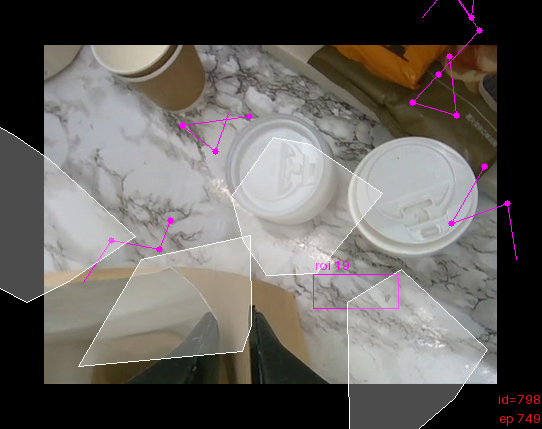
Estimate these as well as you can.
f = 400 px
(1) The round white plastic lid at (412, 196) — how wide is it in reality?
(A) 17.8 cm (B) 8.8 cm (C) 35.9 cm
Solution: B
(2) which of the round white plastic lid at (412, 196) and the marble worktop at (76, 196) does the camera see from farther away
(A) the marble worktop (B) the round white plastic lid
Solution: A
